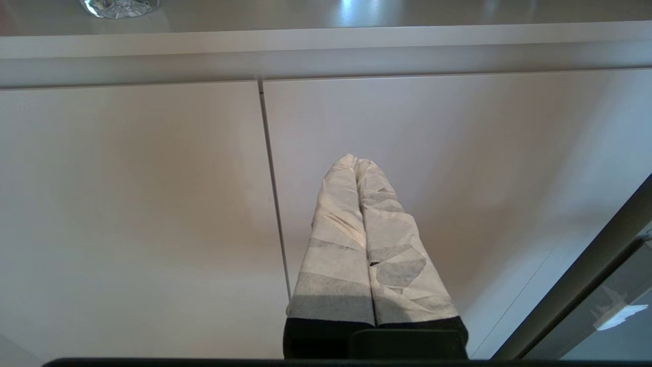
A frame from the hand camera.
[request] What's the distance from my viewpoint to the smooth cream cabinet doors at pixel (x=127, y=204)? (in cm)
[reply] approx. 39.4 cm
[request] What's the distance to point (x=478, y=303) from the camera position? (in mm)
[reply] approx. 695 mm
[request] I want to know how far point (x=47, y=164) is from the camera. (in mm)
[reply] approx. 345 mm
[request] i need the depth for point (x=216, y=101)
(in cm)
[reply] approx. 32.3 cm
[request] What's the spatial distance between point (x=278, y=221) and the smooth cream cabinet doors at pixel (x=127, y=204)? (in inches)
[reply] approx. 7.1 in
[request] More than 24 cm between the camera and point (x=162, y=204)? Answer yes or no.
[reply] yes
